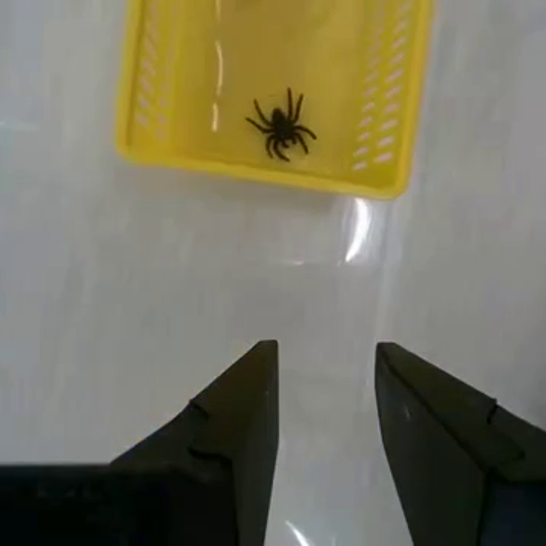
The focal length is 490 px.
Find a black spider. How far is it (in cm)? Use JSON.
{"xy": [281, 125], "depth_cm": 23.7}
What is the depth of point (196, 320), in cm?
24.3
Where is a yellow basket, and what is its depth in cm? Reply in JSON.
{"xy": [160, 91], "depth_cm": 21.2}
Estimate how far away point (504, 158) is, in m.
0.257
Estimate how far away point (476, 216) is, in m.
0.258
